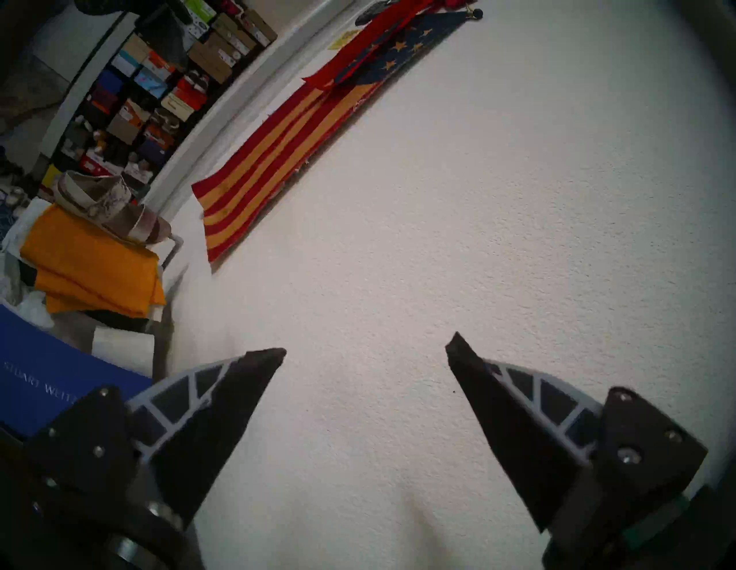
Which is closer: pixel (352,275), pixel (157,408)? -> pixel (157,408)
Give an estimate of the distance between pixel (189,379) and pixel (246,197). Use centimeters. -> 61.4
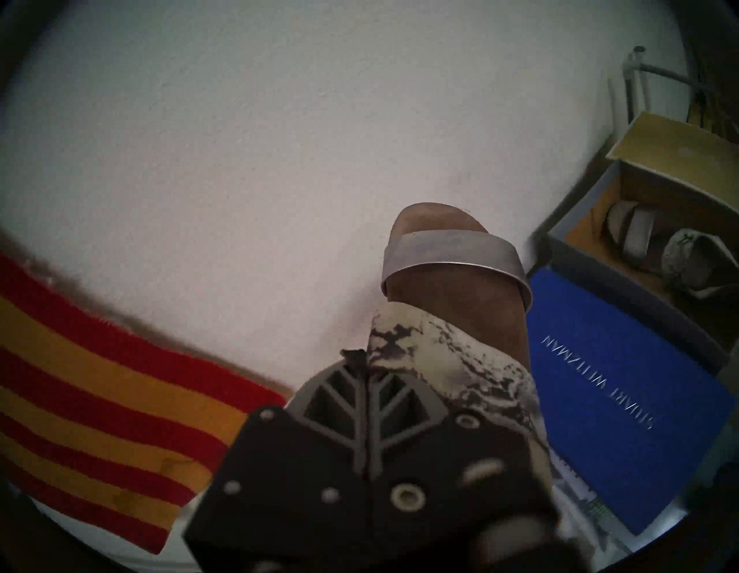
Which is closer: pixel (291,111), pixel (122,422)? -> pixel (291,111)
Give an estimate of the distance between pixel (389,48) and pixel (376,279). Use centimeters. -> 22.1
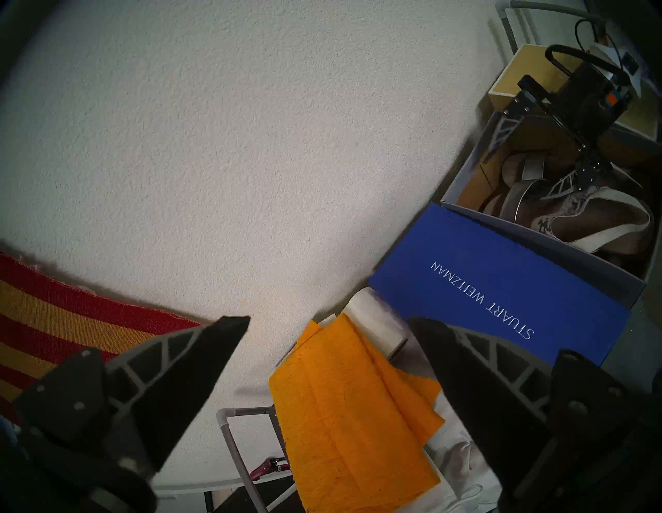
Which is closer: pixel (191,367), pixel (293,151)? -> pixel (191,367)
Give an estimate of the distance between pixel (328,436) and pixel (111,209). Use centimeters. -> 35.8
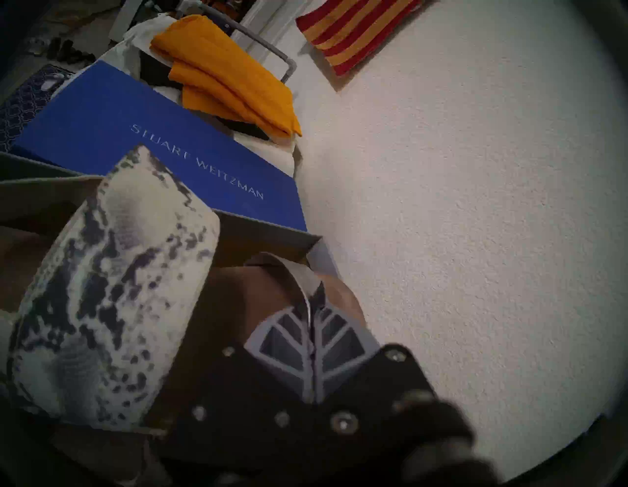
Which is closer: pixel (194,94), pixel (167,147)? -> pixel (167,147)
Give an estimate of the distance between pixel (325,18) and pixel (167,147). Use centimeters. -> 61.8
